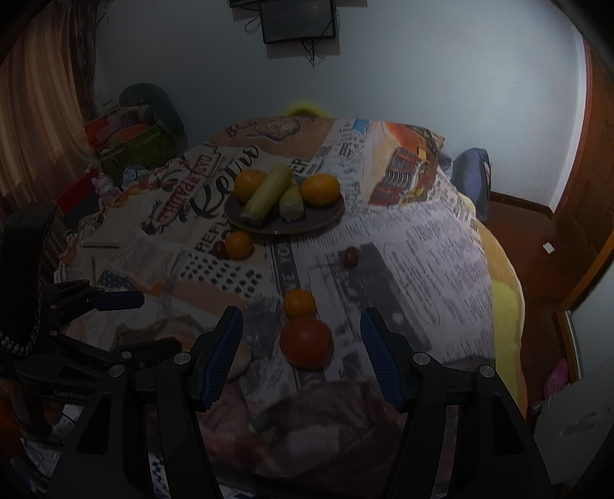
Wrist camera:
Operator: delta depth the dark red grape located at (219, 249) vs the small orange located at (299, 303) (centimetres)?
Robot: 7.7 centimetres
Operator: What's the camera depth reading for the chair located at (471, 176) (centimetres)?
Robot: 104.7 centimetres
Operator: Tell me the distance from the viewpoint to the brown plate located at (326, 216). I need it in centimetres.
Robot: 35.7 centimetres
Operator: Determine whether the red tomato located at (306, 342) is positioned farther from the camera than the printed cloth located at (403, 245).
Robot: nope
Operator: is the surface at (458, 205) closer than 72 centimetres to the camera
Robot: yep
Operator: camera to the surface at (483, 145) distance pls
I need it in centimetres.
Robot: 107.7 centimetres
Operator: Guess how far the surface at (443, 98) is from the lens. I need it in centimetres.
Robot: 96.7 centimetres
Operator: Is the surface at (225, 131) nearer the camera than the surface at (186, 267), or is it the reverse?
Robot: the surface at (186, 267)
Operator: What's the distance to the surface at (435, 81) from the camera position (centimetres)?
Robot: 91.2 centimetres
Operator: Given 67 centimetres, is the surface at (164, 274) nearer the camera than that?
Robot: yep
